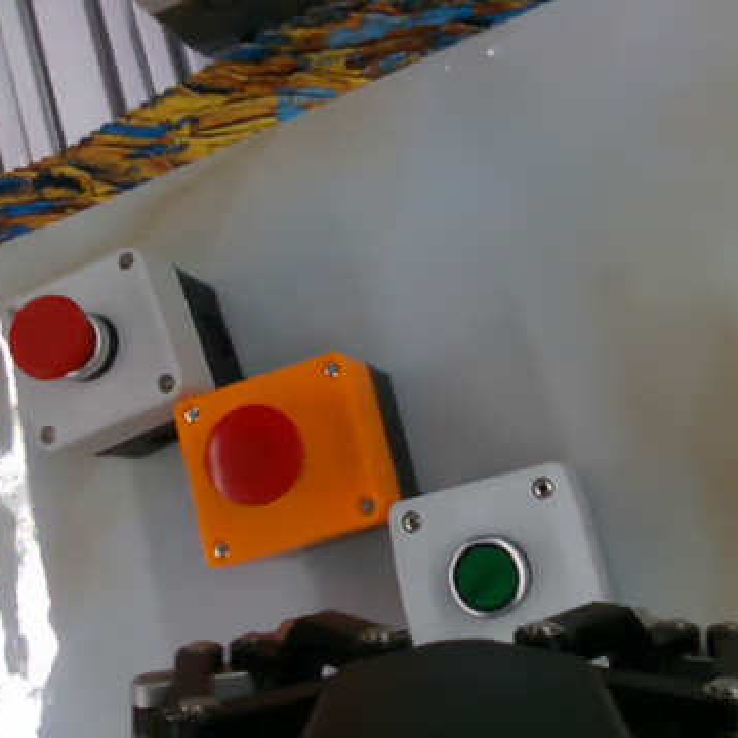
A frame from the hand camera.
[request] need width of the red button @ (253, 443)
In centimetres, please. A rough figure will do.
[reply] ~4 cm
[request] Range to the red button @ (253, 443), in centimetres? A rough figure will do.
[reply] ~36 cm
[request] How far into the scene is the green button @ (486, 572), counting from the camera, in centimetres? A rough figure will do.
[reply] ~34 cm
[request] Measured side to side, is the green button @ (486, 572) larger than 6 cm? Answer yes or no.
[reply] No
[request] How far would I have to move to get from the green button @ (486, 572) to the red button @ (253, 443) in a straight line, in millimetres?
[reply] ~105 mm
